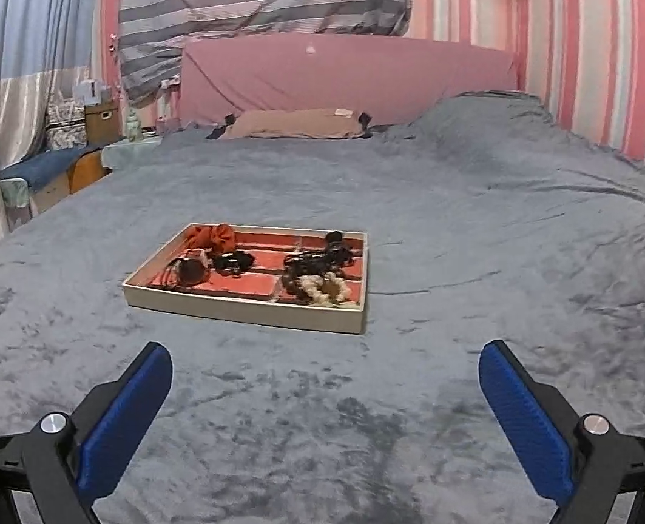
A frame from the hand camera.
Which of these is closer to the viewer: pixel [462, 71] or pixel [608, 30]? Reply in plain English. Pretty sure it's pixel [608, 30].
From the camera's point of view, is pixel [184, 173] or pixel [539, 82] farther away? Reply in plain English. I think pixel [539, 82].
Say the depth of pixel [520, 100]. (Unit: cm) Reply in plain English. Pixel [520, 100] sits about 159 centimeters away.
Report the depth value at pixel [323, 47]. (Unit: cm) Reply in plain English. 184 centimeters from the camera.
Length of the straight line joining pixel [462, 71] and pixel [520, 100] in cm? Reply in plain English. Approximately 41 centimeters.
